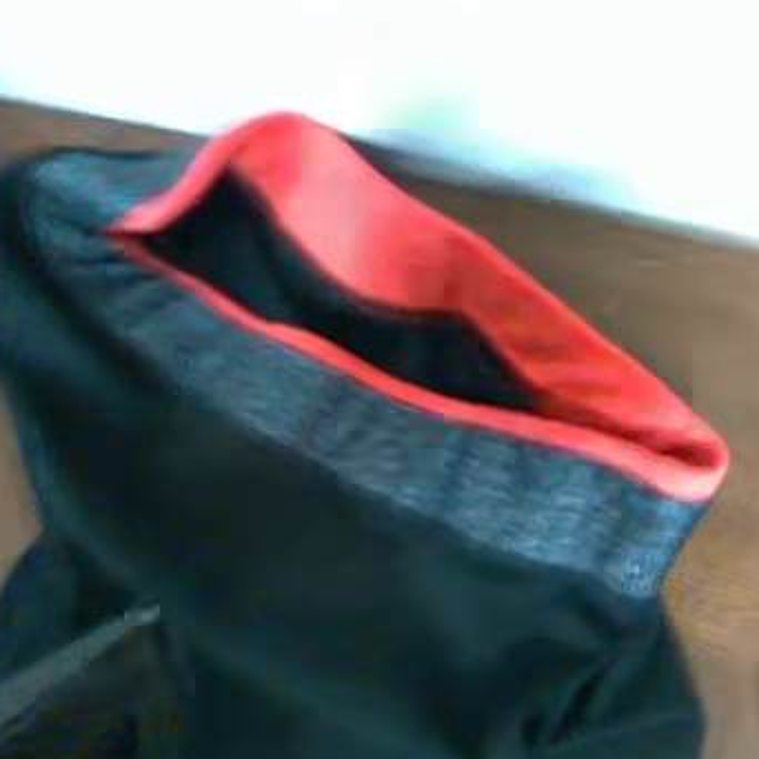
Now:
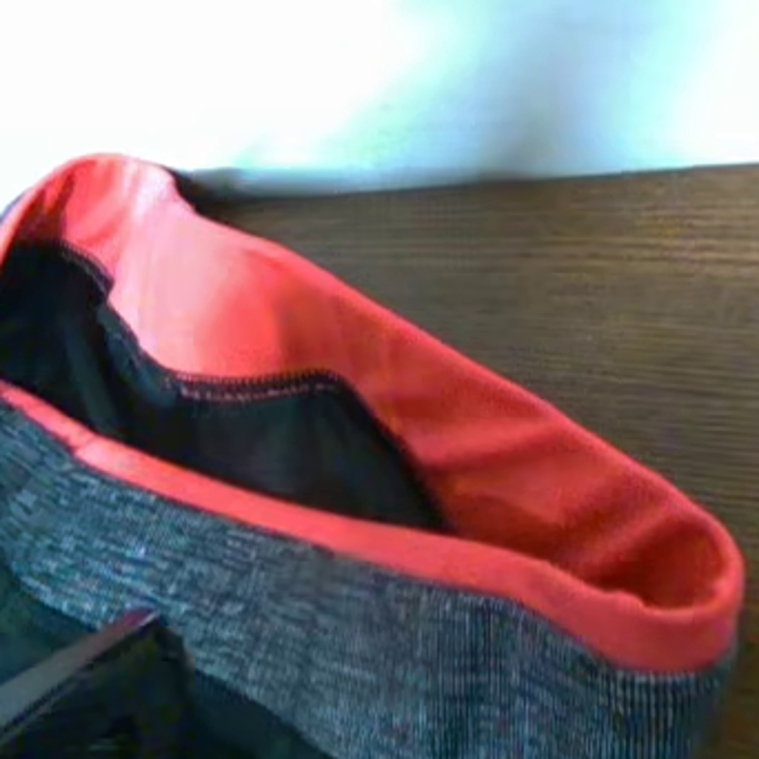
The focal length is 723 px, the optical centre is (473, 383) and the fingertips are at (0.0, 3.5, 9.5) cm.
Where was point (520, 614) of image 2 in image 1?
[614, 465]
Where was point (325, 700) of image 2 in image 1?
[468, 506]
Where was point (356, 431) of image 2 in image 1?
[481, 357]
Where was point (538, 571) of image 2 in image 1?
[626, 445]
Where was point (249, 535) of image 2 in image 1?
[409, 408]
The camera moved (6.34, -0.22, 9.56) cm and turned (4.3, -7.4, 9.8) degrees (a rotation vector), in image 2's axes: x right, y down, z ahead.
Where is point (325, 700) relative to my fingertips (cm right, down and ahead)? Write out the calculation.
In image 1: (468, 506)
Lens distortion: small
With the camera's turn undone = (468, 506) rotated by (-4.3, 7.4, -9.8) degrees = (588, 555)
Parallax in x = 588 - 325 = 263 px
Pixels from centre = 588 - 473 = 115 px
Depth = (focal length × move right - pixels from centre × move ahead) / parallax = (723 × 6.34 - 115 × 9.56) / 263 = (4583.82 - 1099.4) / 263 = 3484.42 / 263 = 13.2 cm
Right of the camera = (x - centre x) × depth / focal length = (325 - 473) × 13.2 / 723 = -2.7 cm
Down from the camera = (y - centre y) × depth / focal length = (700 - 383) × 13.2 / 723 = 5.8 cm
Offset = (right, down, depth) - fingertips = (-2.7, 5.8, 13.2) - (0.0, 3.5, 9.5) = (-2.7, 2.3, 3.7) cm
Is that point where the fingertips would close? no
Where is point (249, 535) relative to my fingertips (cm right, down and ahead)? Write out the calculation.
In image 1: (409, 408)
Lens distortion: small
With the camera's turn undone = (409, 408) rotated by (-4.3, 7.4, -9.8) degrees = (512, 465)
Parallax in x = 512 - 249 = 263 px
Pixels from centre = 512 - 473 = 39 px
Depth = (focal length × move right - pixels from centre × move ahead) / parallax = (723 × 6.34 - 39 × 9.56) / 263 = (4583.82 - 372.84) / 263 = 4210.98 / 263 = 16.0 cm
Right of the camera = (x - centre x) × depth / focal length = (249 - 473) × 16.0 / 723 = -5.0 cm
Down from the camera = (y - centre y) × depth / focal length = (535 - 383) × 16.0 / 723 = 3.4 cm
Offset = (right, down, depth) - fingertips = (-5.0, 3.4, 16.0) - (0.0, 3.5, 9.5) = (-5.0, -0.1, 6.5) cm
Is that point where the fingertips would close? no
